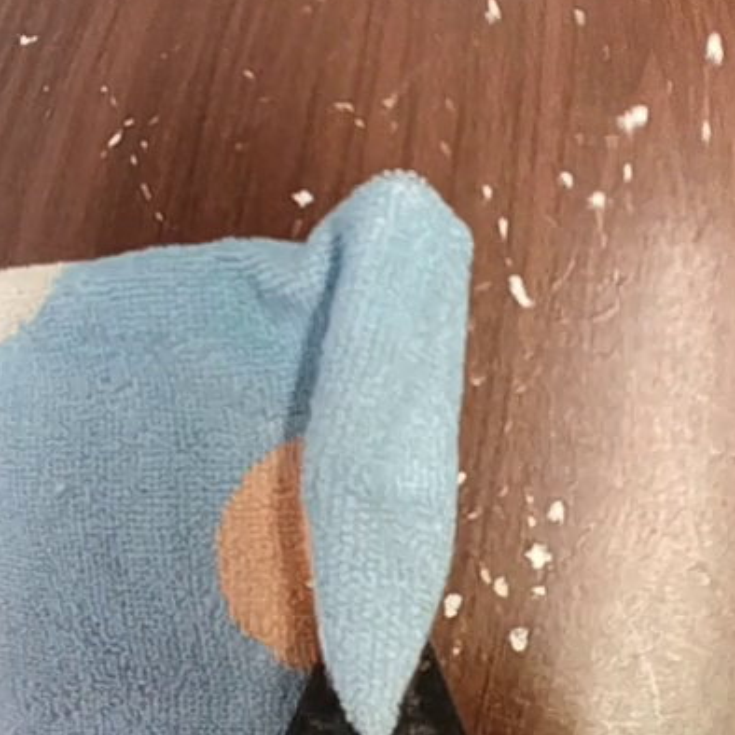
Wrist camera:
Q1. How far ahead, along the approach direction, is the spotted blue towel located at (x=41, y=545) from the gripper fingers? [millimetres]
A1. 10 millimetres

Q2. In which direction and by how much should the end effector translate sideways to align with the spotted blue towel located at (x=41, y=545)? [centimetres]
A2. left 6.0 centimetres

